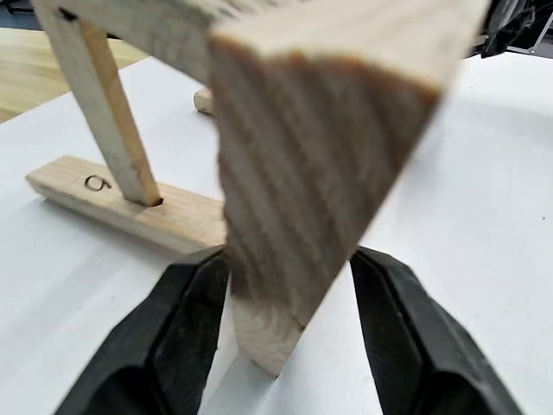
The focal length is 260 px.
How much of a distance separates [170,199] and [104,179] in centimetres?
6.1

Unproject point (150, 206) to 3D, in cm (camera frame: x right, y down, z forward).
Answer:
(-9.0, -1.4, 17.7)

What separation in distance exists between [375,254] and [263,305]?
0.139ft

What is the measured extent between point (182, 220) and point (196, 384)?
0.391ft

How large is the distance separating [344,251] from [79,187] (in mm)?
211

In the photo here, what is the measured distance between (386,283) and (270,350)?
0.224 feet

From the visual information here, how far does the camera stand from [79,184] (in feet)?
0.637

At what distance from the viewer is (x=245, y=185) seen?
67 mm

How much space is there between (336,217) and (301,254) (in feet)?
0.054

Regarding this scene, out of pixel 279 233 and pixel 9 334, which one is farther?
pixel 9 334

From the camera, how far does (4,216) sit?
8.10 inches

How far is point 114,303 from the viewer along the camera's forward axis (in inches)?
6.20

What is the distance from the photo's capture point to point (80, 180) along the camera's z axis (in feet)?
0.647

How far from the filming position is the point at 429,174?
9.65 inches

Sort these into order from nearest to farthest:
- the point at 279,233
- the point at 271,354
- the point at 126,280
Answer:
the point at 279,233, the point at 271,354, the point at 126,280

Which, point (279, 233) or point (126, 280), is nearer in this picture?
point (279, 233)

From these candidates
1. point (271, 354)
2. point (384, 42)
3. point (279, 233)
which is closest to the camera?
point (384, 42)

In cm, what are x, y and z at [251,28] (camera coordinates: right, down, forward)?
(-0.7, -3.9, 5.1)

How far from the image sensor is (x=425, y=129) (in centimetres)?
4.5

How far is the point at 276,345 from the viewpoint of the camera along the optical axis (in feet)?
0.353

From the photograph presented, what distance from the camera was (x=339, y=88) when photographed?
47 mm

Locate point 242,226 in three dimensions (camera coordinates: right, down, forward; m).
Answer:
(-0.012, 0.000, 0.076)

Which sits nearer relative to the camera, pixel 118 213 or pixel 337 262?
pixel 337 262
